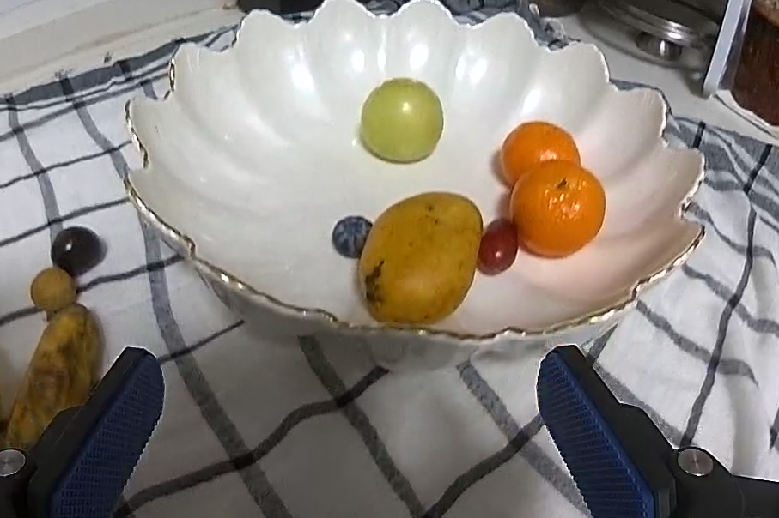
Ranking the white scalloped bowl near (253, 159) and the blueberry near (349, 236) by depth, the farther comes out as the white scalloped bowl.
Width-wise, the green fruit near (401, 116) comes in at 4.6 cm.
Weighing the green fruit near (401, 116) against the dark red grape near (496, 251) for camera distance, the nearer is the dark red grape.
